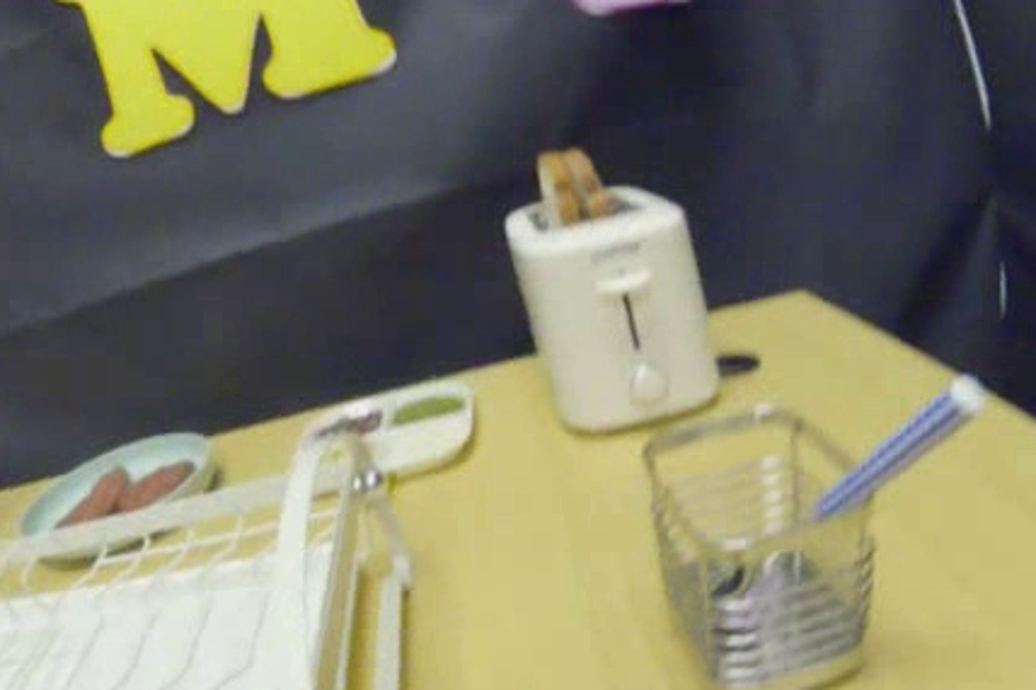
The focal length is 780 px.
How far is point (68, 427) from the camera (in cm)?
84.3
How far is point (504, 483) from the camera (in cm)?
53.7
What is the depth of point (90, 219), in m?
0.759
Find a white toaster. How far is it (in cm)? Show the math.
Position in the image: (613, 291)
Opposite edges: (532, 326), (699, 289)
Size in the image = sqrt((699 - 532)**2 + (326 - 289)**2) = 171 px
Actual size ~ 12.1 cm
Distance from the camera = focal length * actual size / size in the image = 780 * 12.1 / 171 = 55.2 cm
